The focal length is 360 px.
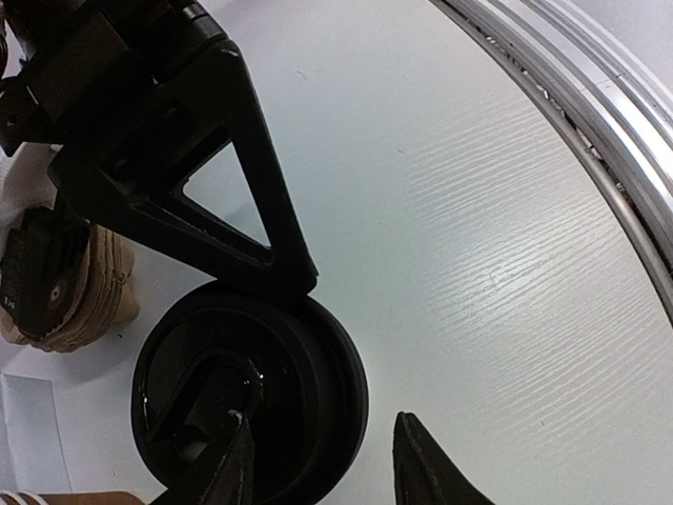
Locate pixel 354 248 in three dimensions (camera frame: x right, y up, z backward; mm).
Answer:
(17, -1, -218)

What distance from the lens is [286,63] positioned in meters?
0.297

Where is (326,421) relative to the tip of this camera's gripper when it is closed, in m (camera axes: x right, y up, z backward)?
(0.000, -0.001, -0.008)

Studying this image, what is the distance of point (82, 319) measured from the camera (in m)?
0.181

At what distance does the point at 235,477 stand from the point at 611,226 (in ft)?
0.772

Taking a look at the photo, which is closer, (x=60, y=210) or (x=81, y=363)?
(x=60, y=210)

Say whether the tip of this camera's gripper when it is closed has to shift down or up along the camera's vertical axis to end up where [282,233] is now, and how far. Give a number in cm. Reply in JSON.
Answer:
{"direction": "up", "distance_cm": 5.7}

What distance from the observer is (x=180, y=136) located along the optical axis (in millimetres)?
91

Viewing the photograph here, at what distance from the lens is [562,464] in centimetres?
14.0

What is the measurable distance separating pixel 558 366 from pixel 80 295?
0.274 metres

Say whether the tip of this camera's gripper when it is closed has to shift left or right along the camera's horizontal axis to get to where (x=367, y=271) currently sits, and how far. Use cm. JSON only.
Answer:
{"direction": "right", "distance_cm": 2.5}

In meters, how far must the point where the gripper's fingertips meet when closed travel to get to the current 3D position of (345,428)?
0.015

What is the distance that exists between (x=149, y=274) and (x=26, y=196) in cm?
16.1

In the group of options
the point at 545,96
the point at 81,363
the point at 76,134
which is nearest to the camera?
the point at 76,134

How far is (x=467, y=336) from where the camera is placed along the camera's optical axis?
0.182 metres

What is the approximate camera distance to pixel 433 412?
172mm

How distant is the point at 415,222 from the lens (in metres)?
0.213

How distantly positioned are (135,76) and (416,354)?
18.0 cm

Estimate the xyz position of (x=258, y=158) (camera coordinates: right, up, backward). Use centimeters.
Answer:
(-1.9, 2.4, -9.4)

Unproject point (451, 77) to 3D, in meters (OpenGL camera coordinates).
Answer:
(0.097, 0.130, -0.243)

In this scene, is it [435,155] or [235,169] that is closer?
[435,155]

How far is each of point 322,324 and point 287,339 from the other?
0.042 ft

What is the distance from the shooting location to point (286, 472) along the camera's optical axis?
0.319ft

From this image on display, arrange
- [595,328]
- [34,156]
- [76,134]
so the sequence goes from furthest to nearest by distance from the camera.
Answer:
[595,328] → [34,156] → [76,134]

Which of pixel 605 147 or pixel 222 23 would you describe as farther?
pixel 222 23

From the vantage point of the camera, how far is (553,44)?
21.7 cm

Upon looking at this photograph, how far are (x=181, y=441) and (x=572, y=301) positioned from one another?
0.669ft
